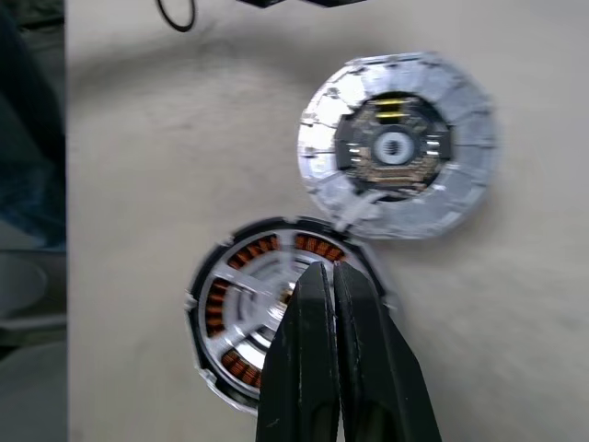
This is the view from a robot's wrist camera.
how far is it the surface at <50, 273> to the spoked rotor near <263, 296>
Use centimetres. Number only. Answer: 32.2
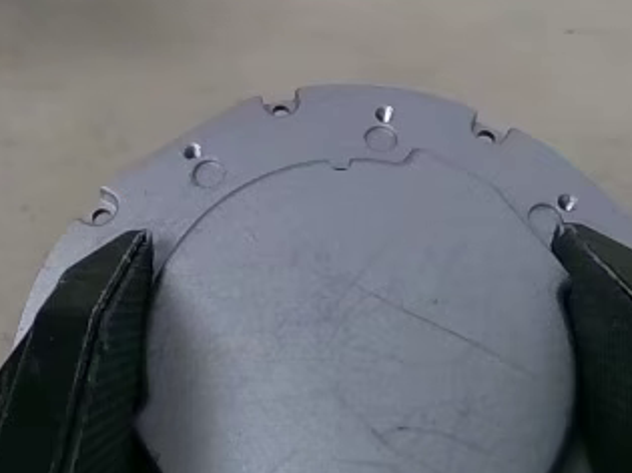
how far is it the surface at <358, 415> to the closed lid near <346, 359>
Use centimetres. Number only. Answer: 0.6
